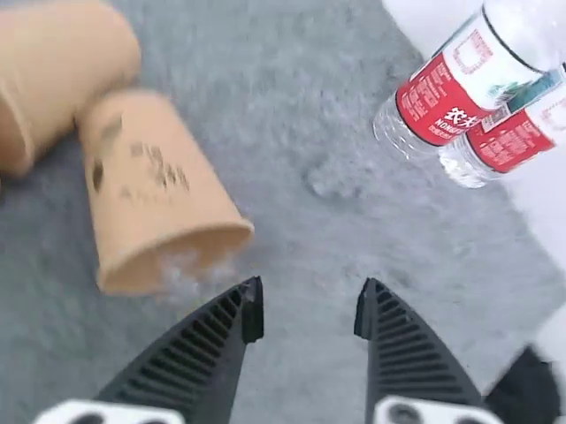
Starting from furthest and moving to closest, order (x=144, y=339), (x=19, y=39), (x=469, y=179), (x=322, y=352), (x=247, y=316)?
(x=469, y=179) > (x=322, y=352) > (x=144, y=339) > (x=19, y=39) > (x=247, y=316)

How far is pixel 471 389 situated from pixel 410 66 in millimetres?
387

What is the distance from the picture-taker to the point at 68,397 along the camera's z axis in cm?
18.0

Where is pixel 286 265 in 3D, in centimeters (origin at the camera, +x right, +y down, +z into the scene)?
(-0.3, 3.4, 26.0)

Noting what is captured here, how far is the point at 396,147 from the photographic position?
0.353 metres

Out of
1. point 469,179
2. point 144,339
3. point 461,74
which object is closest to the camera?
point 144,339

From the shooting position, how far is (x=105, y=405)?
0.073 metres

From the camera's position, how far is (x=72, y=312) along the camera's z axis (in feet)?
0.632

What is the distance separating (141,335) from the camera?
20.4 cm

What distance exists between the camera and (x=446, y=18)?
428mm

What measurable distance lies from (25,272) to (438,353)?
18.6 cm

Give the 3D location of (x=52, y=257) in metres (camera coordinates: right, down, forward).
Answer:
(-0.117, 0.022, 0.197)

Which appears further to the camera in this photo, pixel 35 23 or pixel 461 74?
pixel 461 74

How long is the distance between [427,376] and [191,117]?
0.223m

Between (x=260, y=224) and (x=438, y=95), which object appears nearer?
(x=260, y=224)

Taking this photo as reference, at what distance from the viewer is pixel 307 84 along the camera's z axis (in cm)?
32.7

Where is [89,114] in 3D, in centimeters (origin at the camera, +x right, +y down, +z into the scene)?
(-10.4, -5.1, 20.7)

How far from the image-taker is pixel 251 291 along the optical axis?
11.8 cm

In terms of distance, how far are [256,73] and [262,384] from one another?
218mm

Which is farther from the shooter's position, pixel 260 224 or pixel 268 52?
pixel 268 52

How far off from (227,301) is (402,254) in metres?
0.227

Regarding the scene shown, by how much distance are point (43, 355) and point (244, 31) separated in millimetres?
257

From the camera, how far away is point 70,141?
22.0 cm
